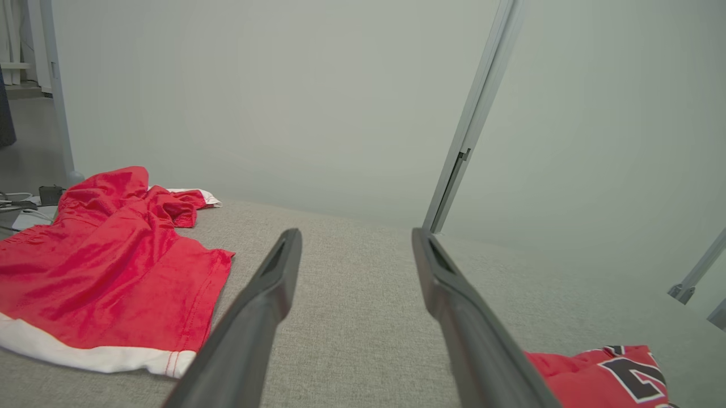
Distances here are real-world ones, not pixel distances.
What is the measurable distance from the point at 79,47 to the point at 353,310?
82.6 centimetres

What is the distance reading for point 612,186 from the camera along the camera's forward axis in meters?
0.805

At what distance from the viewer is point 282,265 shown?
0.085 m

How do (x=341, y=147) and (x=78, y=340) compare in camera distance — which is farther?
(x=341, y=147)

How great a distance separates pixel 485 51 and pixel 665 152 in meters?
0.632

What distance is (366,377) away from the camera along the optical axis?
223mm

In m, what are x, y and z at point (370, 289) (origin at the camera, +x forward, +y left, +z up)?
(0.315, -0.009, -0.102)

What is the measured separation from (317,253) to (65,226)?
0.944ft

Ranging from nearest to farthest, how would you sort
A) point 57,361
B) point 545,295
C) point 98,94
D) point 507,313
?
point 57,361 → point 507,313 → point 545,295 → point 98,94

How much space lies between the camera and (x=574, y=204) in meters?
0.828

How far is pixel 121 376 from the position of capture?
0.184 metres

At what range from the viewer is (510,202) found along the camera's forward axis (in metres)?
0.823

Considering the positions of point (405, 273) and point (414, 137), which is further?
point (414, 137)

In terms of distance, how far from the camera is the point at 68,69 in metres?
0.597

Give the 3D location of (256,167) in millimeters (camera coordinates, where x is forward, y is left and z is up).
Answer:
(726, 275, 81)

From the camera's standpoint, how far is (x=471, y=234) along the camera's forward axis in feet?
2.833

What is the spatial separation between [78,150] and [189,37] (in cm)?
41.6

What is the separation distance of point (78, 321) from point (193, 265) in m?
0.093

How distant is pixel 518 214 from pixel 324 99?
2.133ft

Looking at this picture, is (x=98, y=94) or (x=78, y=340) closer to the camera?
(x=78, y=340)

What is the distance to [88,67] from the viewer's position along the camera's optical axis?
0.601 m

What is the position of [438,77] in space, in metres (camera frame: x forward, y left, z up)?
(0.673, -0.184, 0.292)

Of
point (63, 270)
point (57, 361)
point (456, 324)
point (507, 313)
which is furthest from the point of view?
point (507, 313)
